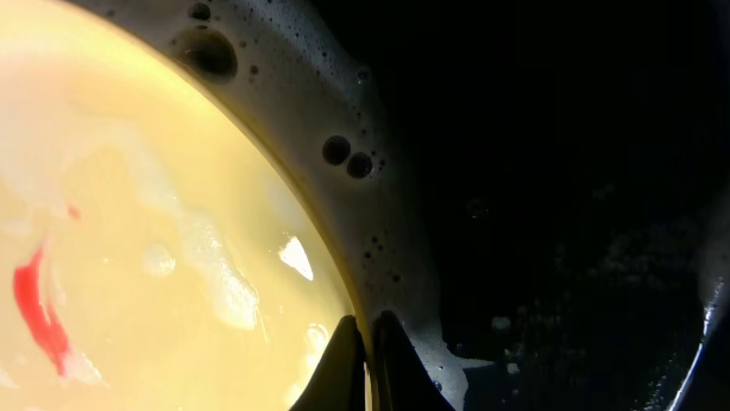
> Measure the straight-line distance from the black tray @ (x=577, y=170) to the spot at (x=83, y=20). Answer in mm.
Approximately 123 millimetres.
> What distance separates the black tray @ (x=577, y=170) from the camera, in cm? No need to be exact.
It's roughly 8 centimetres from the lens.
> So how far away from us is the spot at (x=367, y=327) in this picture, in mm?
Looks like 98 millimetres.
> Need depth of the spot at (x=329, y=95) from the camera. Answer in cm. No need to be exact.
Somewhere near 9 centimetres.
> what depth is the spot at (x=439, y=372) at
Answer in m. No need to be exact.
0.10 metres, roughly.
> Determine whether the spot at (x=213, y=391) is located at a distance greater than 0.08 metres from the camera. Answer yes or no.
Yes
